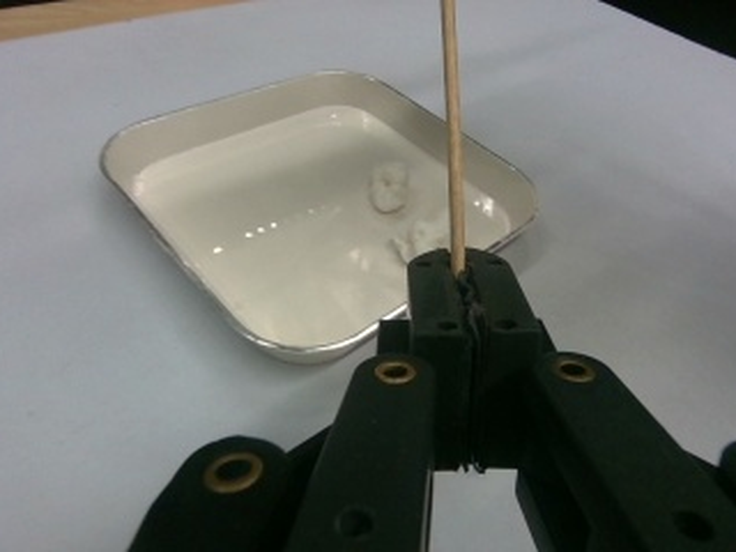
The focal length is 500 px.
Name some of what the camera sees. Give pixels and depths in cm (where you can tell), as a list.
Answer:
- wooden skewer (454, 127)
- white tray (205, 118): 24.9 cm

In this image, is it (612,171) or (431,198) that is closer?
(431,198)

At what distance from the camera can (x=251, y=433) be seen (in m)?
0.16

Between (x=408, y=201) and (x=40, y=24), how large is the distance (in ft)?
1.03

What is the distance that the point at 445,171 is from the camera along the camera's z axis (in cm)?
25.6

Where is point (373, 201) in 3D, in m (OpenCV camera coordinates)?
(0.003, -0.035, 0.235)

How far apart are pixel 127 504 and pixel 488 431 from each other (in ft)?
0.38

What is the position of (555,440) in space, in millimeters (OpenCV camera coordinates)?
(24, 21, 63)

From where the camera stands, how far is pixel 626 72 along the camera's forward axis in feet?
1.19

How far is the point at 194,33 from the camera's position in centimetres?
33.8

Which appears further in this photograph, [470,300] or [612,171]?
[612,171]

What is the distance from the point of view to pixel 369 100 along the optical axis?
283 mm

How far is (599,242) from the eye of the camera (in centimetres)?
23.3

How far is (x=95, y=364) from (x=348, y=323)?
85 mm

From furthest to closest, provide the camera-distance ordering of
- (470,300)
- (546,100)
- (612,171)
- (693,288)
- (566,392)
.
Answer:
1. (546,100)
2. (612,171)
3. (693,288)
4. (470,300)
5. (566,392)

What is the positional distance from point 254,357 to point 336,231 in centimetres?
6.9

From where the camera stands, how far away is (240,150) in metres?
0.25

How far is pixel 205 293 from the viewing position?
0.17 meters
